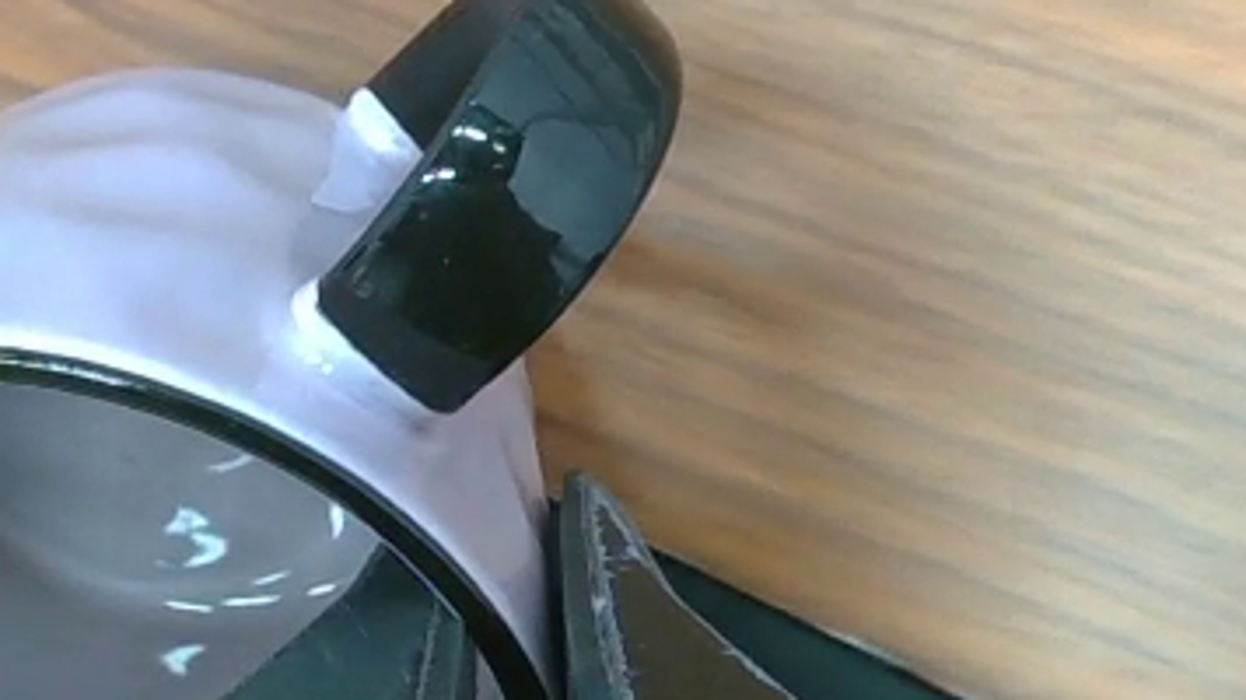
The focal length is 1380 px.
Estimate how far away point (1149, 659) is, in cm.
17.4
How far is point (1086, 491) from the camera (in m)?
0.176
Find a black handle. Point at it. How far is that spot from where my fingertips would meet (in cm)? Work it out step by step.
Where the fingertips would meet: at (522, 517), depth ≈ 14.9 cm
Black handle: at (533, 99), depth ≈ 9.9 cm
Ahead = object depth − fingertip depth = 9.9 − 14.9 = -5.0 cm
Right of the fingertips ≈ 0.1 cm
Down from the fingertips ≈ -3.6 cm
Total distance = √(ahead² + right² + down²) = √((-5.0)² + 0.1² + (-3.6)²) = 6.2 cm
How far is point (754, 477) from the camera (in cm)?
18.6
